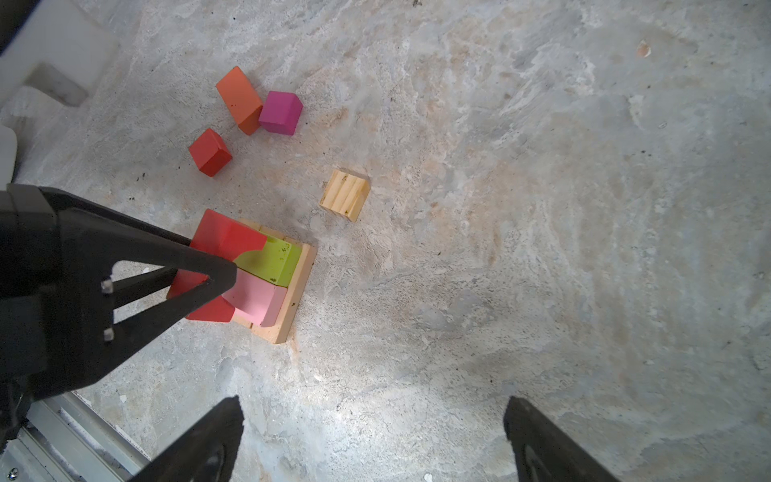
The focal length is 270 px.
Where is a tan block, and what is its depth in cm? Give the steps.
Position in the image: (345, 195)
Endpoints: (336, 214), (354, 174)
Size in the image = sqrt((354 - 336)^2 + (214 - 174)^2) = 44 px
Real size: about 3.3 cm
Distance = focal length * real size / size in the image = 270 * 3.3 / 44 = 20.2 cm
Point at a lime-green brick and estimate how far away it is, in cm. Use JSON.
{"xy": [276, 263], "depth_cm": 19.8}
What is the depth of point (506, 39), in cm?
21.3
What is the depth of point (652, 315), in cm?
15.8
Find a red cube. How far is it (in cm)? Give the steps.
Position in the image: (210, 152)
Endpoints: (196, 166), (223, 140)
Size in the image = sqrt((223 - 196)^2 + (166 - 140)^2) = 37 px
Real size: about 3.4 cm
Distance = focal length * real size / size in the image = 270 * 3.4 / 37 = 24.8 cm
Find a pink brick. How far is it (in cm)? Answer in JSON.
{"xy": [254, 299], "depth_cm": 19.7}
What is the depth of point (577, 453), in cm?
6.6
